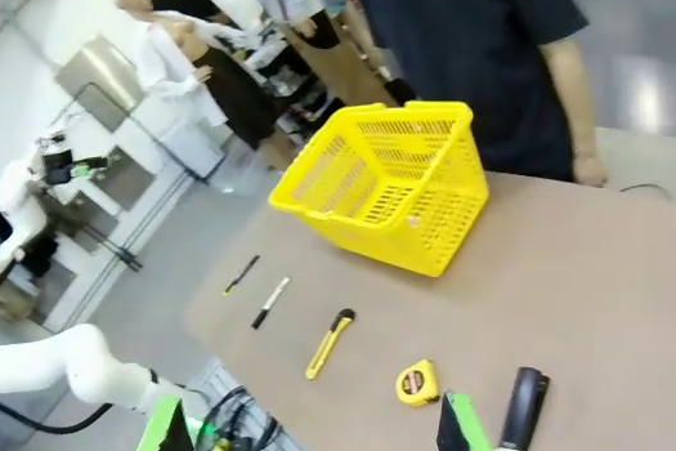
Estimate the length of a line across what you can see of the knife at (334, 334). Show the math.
True size ~ 14.4 cm
Opposite edges: (307, 377), (350, 310)
Size in the image = sqrt((350 - 307)**2 + (377 - 310)**2) = 80 px
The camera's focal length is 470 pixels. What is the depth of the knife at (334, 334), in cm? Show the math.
Depth = focal length * true size / size in the image = 470 * 14.4 / 80 = 84.6 cm
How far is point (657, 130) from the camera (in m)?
1.608
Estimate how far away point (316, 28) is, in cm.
204.3
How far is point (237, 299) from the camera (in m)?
1.125
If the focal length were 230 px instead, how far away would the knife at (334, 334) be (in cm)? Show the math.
Depth = focal length * true size / size in the image = 230 * 14.4 / 80 = 41.4 cm
